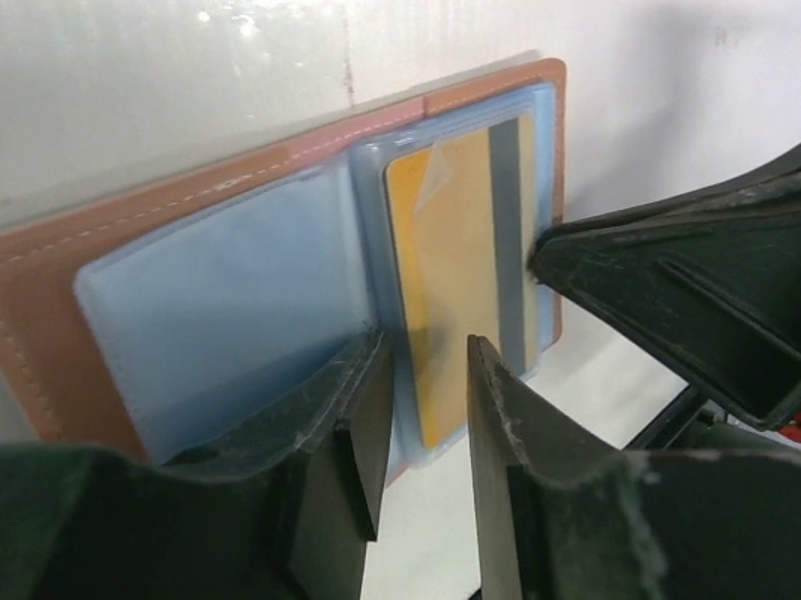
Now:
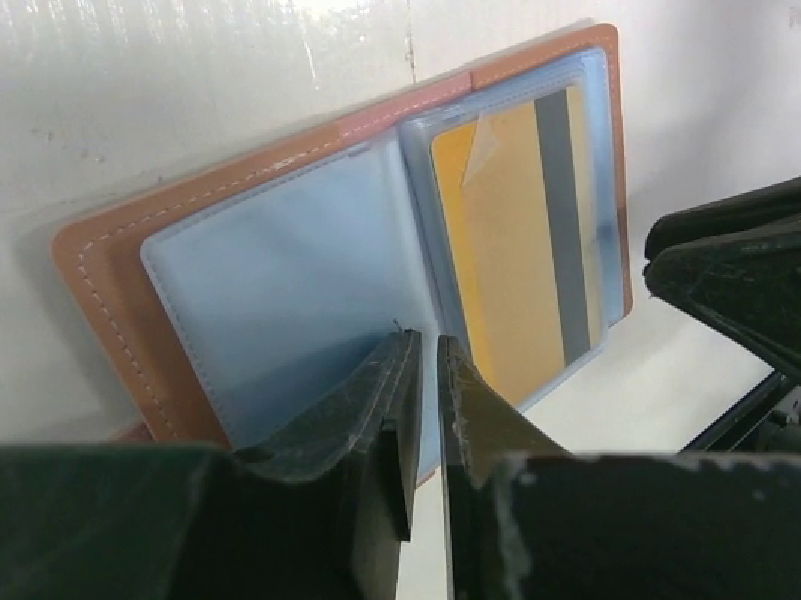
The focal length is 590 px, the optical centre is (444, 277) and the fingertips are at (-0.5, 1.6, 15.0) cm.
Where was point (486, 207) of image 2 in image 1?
[438, 232]
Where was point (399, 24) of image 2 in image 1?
[337, 49]
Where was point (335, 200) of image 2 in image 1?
[284, 224]
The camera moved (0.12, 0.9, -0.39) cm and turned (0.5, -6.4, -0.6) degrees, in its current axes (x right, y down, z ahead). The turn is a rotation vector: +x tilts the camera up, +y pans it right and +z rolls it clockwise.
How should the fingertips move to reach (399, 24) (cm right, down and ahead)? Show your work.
Match in image 1: (337, 49)
Lens distortion: small
Without the rotation = (337, 49) rotated by (-0.5, 6.4, 0.6) degrees = (407, 57)
Disparity in y = 57 - 24 = 33 px
Pixels from centre = 57 - 277 = -220 px
Depth = (focal length * move down - pixels from centre * move ahead) / disparity = (590 * 0.9 - (-220) * (-0.39)) / 33 = (531 - 85.8) / 33 = 445.2 / 33 = 13.5 cm
Right of the camera = (x - centre x) * depth / focal length = (399 - 444) * 13.5 / 590 = -1.0 cm
Down from the camera = (y - centre y) * depth / focal length = (24 - 277) * 13.5 / 590 = -5.8 cm
From the fingertips = (right, down, depth) - fingertips = (-1.0, -5.8, 13.5) - (-0.5, 1.6, 15.0) = (-0.5, -7.4, -1.5) cm
Between the fingers? no
